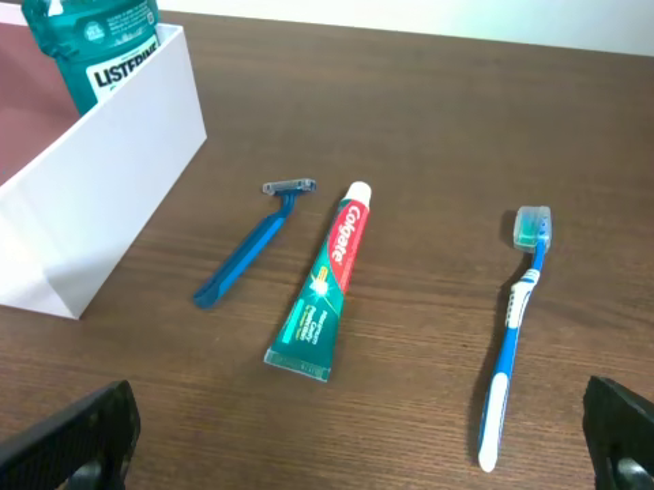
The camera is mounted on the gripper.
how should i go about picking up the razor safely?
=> grab it by the handle and keep clear of the blade end.
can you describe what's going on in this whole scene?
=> a few bathroom items are laid out on a dark brown wooden surface: a blue razor, a red and green colgate tube, and a blue and white toothbrush with a clear cover on its head. at the upper left there's a white box with a pinkish inside and a teal listerine bottle in it. two dark gripper fingers poke in from the bottom corners.
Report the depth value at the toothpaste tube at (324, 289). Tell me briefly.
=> 25.9 cm, roughly.
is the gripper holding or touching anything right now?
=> no, its fingers are open and there's nothing between them that it's gripping.
